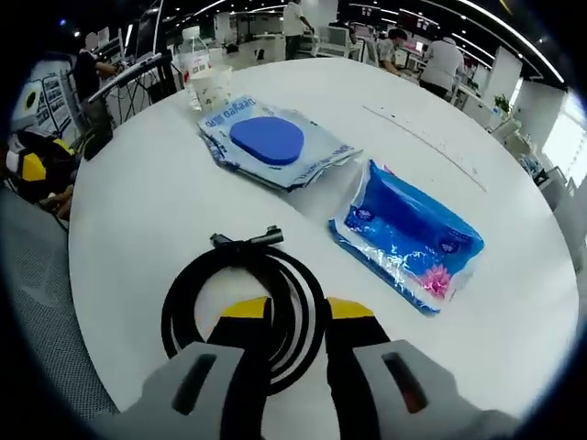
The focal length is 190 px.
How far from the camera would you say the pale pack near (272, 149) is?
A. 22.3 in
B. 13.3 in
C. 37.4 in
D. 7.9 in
D
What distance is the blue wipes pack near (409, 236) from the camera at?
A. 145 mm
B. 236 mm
A
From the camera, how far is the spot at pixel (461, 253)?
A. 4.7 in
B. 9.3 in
A
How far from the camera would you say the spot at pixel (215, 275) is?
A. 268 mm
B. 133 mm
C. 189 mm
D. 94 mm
B
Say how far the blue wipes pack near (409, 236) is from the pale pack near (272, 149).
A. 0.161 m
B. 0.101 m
A
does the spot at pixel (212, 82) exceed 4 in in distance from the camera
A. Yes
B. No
A
